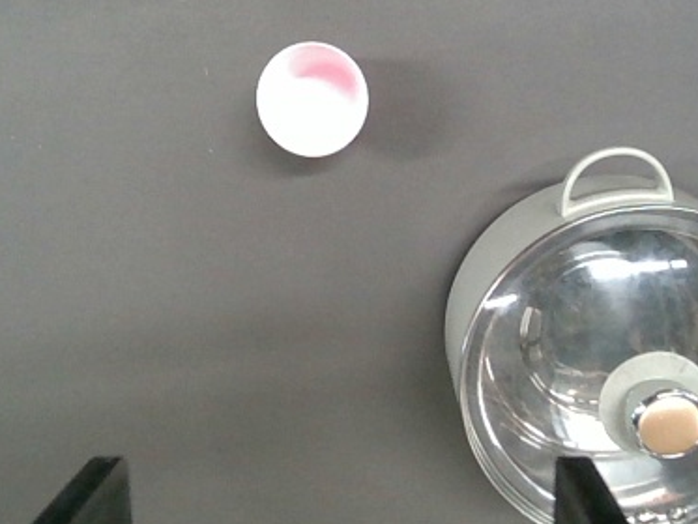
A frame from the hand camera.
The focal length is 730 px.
the pink cup-the pot closer to camera: pot
the pink cup width across (inches): 3.1
range the pot at pixel (631, 377) to the pink cup at pixel (313, 100) (inches): 11.4
